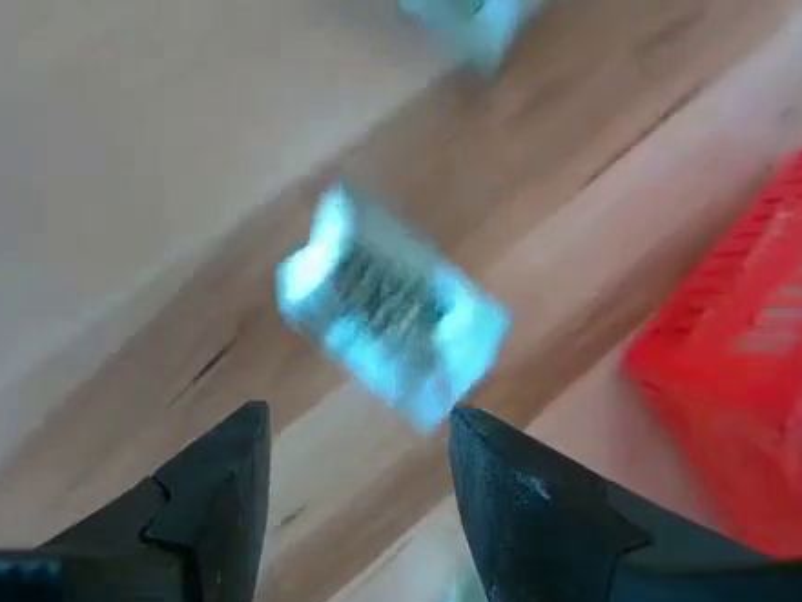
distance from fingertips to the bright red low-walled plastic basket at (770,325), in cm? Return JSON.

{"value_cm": 9.2}

